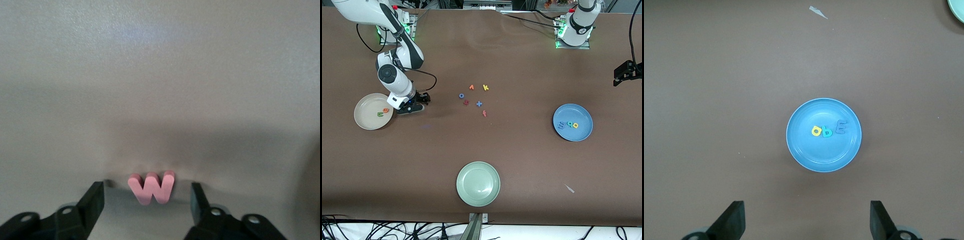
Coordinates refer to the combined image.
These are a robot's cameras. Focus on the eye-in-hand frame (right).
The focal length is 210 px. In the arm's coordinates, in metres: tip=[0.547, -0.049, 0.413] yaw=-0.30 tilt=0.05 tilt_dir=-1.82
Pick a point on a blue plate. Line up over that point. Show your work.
Blue plate: at (801, 155)
Spot straight below the gripper: (817, 127)
Error right in the picture: about -0.044 m
Error up in the picture: about -0.073 m
Picture right, in the arm's axes = (cos(yaw), sin(yaw)) = (cos(-0.30), sin(-0.30)) = (0.955, -0.296)
Picture up, in the arm's axes = (-sin(yaw), cos(yaw)) = (0.296, 0.955)
Move = error right * picture right + error up * picture up = -0.044 * (0.955, -0.296) + (-0.073) * (0.296, 0.955) = (-0.064, -0.057) m
New position = tip + move = (0.547, -0.049) + (-0.064, -0.057) = (0.483, -0.106) m
Length of the move = sqrt((-0.064)^2 + (-0.057)^2) = 0.086 m
Already lined up (within 0.02 m)? 0.086 >= 0.02, so no
